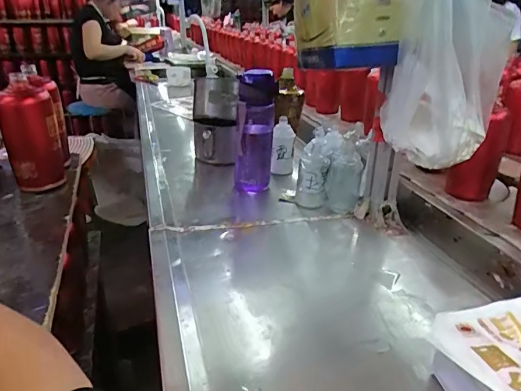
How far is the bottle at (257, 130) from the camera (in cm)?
78.7
